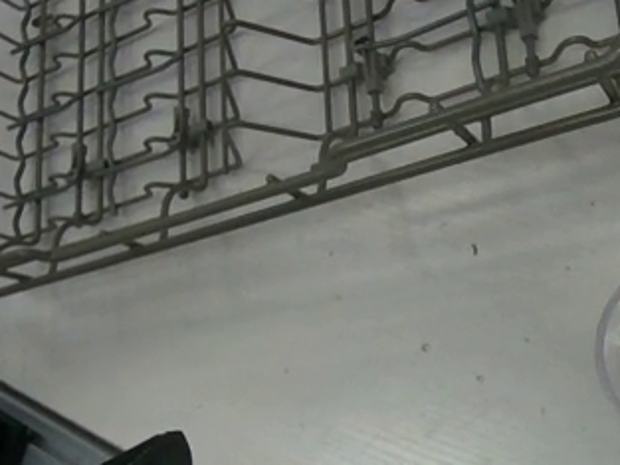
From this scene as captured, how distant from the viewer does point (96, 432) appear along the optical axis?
46.6 centimetres

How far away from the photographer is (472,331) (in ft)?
1.136

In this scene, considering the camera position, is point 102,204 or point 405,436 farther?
point 102,204

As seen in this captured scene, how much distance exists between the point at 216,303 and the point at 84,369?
0.351 feet

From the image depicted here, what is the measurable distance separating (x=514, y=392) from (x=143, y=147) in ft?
0.924

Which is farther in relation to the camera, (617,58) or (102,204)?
(102,204)

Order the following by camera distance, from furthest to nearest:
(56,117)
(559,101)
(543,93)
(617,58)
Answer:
(56,117)
(559,101)
(543,93)
(617,58)

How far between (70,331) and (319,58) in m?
0.227

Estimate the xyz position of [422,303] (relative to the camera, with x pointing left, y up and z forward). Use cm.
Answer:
(-5.3, -3.4, 36.5)

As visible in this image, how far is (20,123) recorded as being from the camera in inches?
22.56

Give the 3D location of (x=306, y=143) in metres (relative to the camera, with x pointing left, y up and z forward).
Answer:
(0.001, 0.046, 0.428)

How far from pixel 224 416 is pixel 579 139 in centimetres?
22.8

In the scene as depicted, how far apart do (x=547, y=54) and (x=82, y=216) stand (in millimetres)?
302

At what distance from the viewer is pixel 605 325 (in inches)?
12.27

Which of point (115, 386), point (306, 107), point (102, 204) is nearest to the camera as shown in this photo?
point (306, 107)

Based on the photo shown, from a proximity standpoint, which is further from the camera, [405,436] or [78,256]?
[78,256]

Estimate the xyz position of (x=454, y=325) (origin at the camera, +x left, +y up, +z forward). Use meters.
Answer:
(-0.066, -0.043, 0.353)

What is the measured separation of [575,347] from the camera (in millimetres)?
317

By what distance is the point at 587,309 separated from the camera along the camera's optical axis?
31.8cm

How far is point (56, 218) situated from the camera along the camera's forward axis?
0.526 metres

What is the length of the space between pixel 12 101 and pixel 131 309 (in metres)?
0.204

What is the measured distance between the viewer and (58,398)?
0.492m

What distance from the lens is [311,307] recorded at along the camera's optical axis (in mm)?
400
